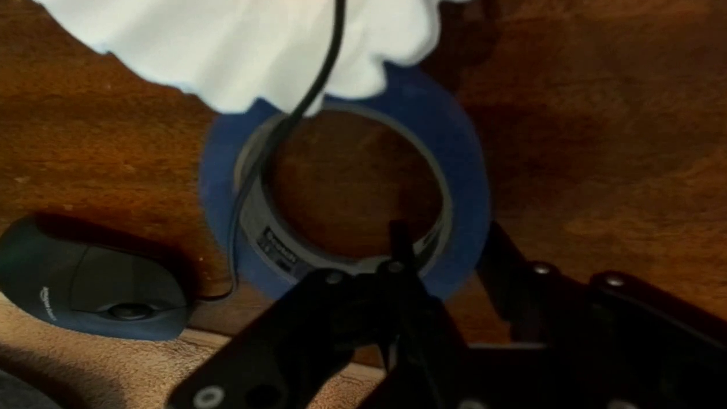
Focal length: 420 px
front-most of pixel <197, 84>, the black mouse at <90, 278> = pixel <197, 84>
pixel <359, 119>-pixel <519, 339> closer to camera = pixel <519, 339>
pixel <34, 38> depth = 0.17 meters
